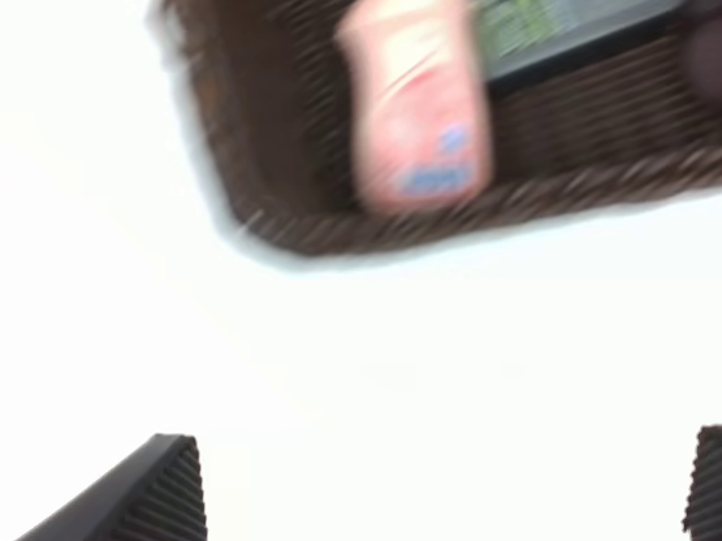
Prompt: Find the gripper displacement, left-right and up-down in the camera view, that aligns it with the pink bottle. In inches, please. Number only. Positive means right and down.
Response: [-0.2, -0.4]

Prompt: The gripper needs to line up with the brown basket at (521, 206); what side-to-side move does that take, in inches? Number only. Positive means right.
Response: +1.2

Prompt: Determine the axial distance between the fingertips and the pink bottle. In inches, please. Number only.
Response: 8.4

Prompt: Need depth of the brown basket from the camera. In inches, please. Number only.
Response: 10.6

